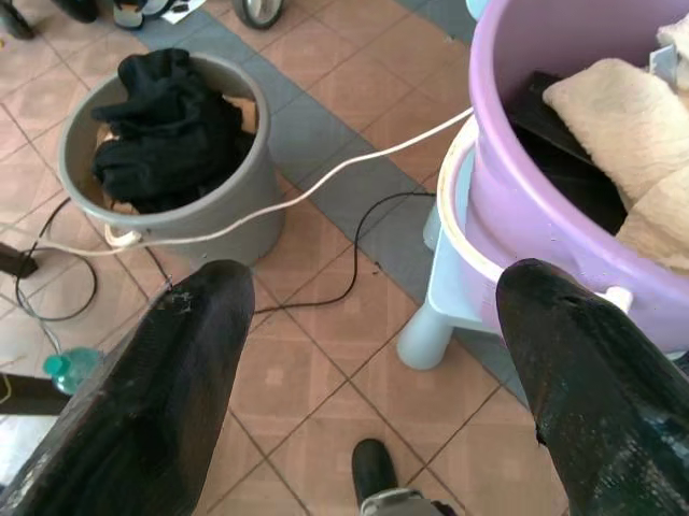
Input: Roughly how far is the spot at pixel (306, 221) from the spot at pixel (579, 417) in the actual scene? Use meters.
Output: About 0.849 meters apart.
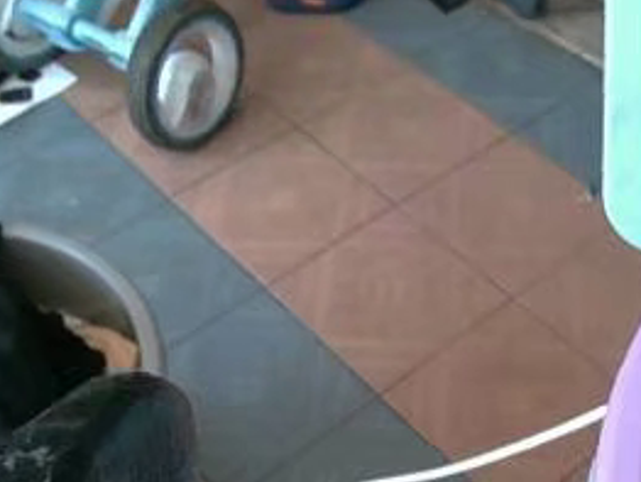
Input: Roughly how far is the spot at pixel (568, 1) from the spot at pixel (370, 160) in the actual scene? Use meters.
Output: About 0.376 meters apart.
